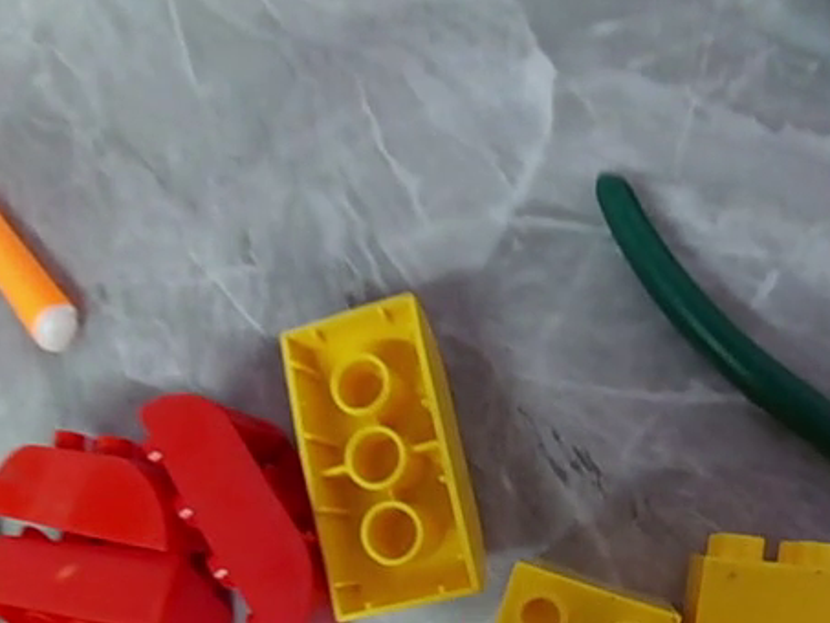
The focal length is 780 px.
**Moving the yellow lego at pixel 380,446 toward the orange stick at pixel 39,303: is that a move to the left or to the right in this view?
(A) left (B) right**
(A) left

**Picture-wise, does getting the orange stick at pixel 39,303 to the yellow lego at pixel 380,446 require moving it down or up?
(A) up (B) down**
(B) down

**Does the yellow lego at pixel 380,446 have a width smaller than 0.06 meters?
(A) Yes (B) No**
(A) Yes

